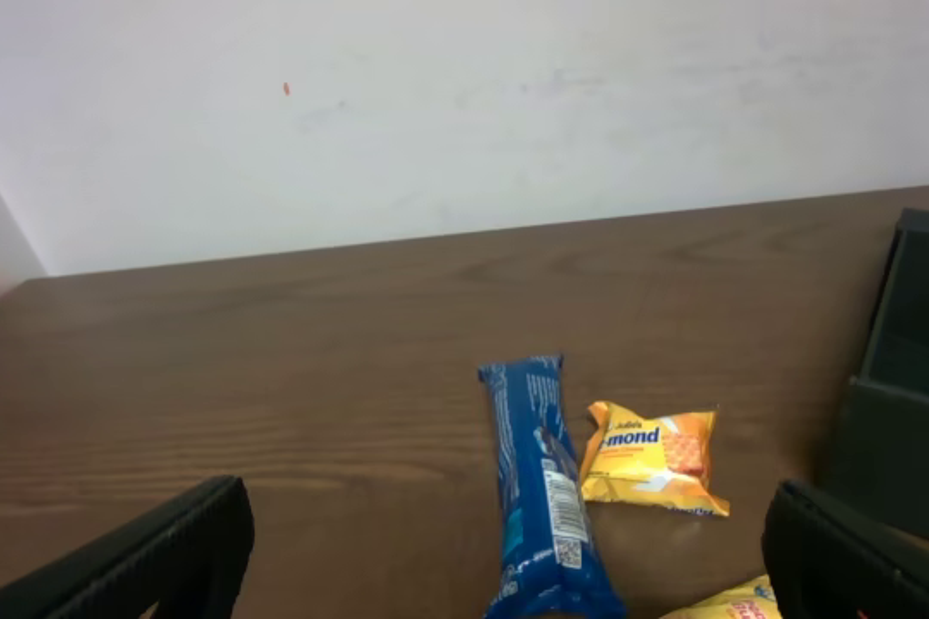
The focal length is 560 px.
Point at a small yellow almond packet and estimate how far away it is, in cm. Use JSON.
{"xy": [645, 461], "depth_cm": 27.7}
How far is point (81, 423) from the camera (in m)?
0.395
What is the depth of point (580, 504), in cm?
25.2
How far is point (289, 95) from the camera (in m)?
0.548
